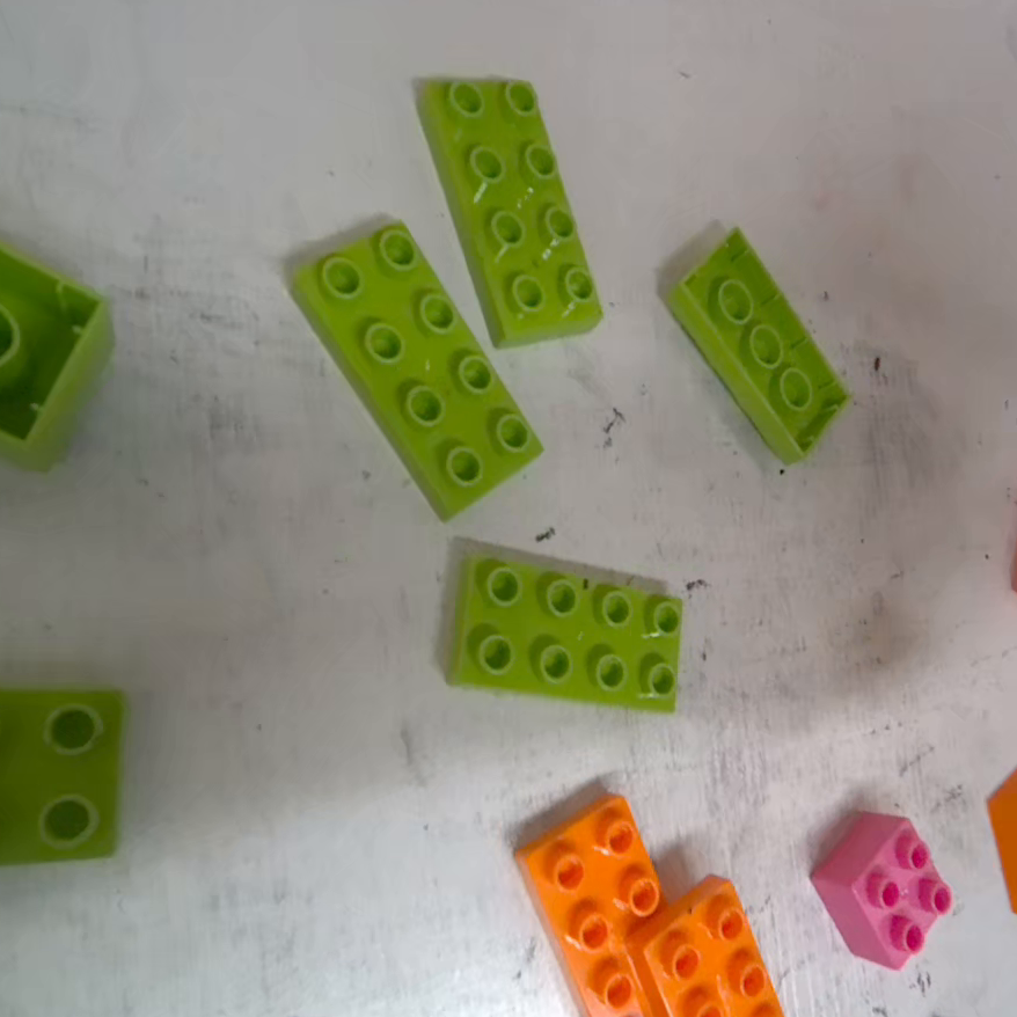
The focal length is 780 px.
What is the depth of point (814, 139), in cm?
27.6
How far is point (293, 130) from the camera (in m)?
0.189
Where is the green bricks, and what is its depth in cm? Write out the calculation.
Location: (417, 366)
Edge pixels: (362, 399), (470, 331)
Size in the image = √((470 - 362)² + (399 - 331)²) = 128 px
Real size ≈ 3.2 cm
Depth = focal length × real size / size in the image = 780 × 3.2 / 128 = 19.5 cm
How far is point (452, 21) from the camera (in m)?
0.212
